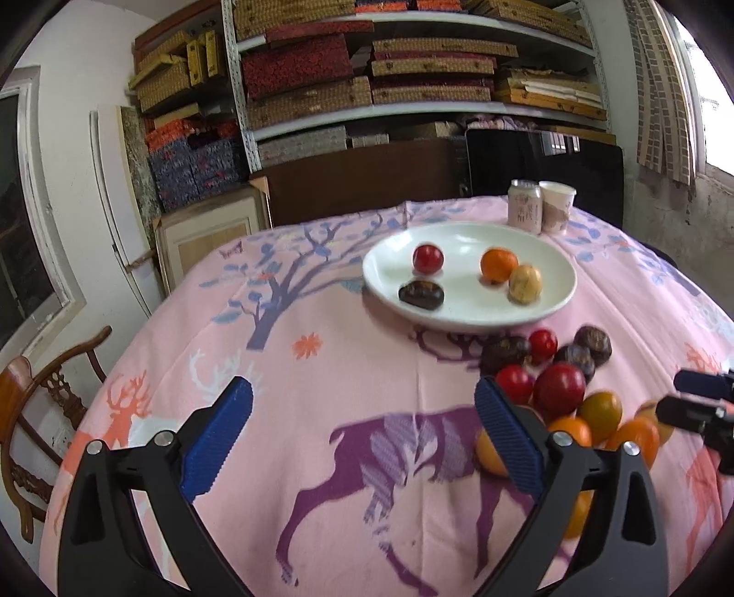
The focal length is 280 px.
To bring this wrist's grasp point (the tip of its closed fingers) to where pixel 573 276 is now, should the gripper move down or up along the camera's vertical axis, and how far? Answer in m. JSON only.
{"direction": "up", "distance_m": 0.063}

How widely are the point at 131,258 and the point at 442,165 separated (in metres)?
1.519

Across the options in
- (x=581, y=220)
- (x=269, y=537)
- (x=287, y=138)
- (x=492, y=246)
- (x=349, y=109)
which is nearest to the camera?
(x=269, y=537)

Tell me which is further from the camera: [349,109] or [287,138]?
[287,138]

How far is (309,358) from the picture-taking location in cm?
26.1

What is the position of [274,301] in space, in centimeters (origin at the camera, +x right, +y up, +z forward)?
(-11.7, 0.2, 36.3)

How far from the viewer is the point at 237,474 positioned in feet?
0.532

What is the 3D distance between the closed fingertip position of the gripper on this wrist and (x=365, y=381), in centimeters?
10.2

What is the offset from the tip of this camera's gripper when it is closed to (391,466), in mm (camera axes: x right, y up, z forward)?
(19, -72, 31)

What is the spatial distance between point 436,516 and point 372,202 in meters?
1.176

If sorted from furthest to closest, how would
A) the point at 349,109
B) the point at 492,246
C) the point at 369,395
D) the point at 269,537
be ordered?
1. the point at 349,109
2. the point at 492,246
3. the point at 369,395
4. the point at 269,537

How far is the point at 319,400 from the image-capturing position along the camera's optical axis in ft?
0.714

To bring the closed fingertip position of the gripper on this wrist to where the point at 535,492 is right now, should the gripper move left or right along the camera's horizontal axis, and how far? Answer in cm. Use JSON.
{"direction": "right", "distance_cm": 4.7}

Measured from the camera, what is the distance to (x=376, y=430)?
187 mm

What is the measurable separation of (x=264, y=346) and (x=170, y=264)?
124.8cm

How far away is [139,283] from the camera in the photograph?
107.6 centimetres

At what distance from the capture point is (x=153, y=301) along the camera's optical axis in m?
1.172

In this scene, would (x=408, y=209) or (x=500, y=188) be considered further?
(x=500, y=188)

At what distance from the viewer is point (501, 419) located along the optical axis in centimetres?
8.5

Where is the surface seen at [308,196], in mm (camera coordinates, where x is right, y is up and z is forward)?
(-233, 459, 1144)

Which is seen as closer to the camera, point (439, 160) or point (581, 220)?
point (581, 220)

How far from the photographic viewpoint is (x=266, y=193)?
1094 millimetres

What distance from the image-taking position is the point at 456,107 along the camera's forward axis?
975 mm

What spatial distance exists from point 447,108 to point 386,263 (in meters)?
1.064

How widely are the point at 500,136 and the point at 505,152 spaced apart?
0.073 m

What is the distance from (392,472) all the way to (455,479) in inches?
1.61

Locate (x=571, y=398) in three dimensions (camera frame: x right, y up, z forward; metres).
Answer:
(0.137, -0.063, 0.141)
